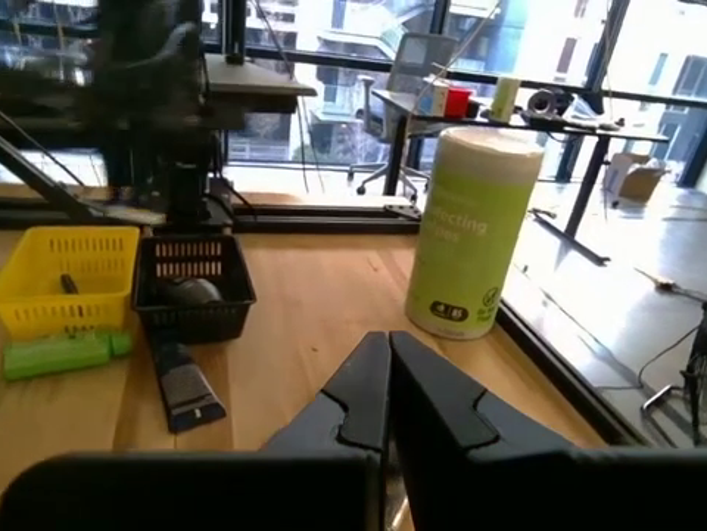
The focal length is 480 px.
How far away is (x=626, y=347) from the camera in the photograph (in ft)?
6.999

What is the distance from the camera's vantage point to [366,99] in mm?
3279

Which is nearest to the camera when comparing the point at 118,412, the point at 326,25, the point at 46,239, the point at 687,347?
the point at 118,412

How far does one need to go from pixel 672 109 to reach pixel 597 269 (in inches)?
97.22

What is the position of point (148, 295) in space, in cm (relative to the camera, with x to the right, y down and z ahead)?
(-21.2, 3.1, 48.8)

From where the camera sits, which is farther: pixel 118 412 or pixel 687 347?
pixel 687 347

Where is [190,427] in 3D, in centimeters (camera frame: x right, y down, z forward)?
(-12.9, 12.7, 37.3)

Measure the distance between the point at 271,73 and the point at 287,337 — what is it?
0.990m

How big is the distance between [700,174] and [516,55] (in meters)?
2.487

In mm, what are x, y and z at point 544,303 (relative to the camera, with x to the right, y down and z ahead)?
(958, 189, 2401)

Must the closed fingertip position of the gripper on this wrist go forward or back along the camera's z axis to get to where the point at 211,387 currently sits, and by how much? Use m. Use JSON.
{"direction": "forward", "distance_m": 0.309}

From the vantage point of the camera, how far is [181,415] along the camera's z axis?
375mm

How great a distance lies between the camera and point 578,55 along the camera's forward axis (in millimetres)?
3694

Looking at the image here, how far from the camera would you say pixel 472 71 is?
3589 mm

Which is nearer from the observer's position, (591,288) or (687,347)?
(687,347)

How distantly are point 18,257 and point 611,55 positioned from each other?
4517mm

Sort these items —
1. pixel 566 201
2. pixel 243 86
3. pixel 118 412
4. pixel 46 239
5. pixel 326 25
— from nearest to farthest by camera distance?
pixel 118 412
pixel 46 239
pixel 243 86
pixel 326 25
pixel 566 201

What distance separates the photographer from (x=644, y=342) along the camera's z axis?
2.193m

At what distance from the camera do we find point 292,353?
476 millimetres

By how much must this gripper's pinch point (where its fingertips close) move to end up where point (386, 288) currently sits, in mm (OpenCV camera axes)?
(34, 11, 510)

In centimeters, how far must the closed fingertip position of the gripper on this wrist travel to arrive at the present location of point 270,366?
36.4

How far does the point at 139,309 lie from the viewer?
41.6 centimetres

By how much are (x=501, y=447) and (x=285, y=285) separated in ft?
1.789

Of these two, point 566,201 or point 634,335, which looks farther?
point 566,201

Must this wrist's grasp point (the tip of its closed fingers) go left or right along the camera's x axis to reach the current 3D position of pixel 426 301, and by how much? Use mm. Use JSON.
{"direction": "right", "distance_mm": 71}

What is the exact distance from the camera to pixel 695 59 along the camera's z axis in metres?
4.101
